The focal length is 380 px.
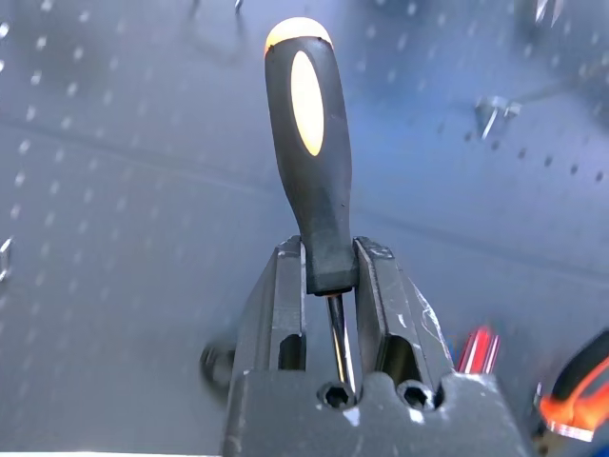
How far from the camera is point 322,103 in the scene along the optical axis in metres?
0.11

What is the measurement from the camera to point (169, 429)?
1.030ft

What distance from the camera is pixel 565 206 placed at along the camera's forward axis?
12.32 inches

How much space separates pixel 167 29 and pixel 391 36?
15.9cm

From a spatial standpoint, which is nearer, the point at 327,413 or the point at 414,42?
the point at 327,413

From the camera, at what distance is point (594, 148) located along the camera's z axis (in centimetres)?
30.6

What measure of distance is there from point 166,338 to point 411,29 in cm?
30.3

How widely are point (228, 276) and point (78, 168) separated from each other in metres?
0.13

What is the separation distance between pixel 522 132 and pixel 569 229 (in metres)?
0.10

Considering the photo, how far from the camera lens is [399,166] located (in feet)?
0.96

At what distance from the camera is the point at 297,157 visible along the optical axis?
0.11 meters

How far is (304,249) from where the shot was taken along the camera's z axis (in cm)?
10.7

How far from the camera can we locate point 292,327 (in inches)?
3.11

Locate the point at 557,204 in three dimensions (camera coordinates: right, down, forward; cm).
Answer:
(21.4, -2.1, 31.2)

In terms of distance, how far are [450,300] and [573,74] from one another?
205mm

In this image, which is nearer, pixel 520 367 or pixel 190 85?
pixel 190 85

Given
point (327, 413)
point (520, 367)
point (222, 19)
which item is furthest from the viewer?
point (520, 367)

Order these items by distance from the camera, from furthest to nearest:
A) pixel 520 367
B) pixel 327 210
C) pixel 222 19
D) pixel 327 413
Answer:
1. pixel 520 367
2. pixel 222 19
3. pixel 327 210
4. pixel 327 413

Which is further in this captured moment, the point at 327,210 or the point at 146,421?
the point at 146,421

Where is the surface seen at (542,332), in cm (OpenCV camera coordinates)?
(21.6, 9.3, 33.3)

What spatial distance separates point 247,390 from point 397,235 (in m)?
0.26

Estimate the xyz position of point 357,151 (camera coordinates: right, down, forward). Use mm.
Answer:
(42, -59, 286)

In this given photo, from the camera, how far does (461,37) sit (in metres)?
0.28
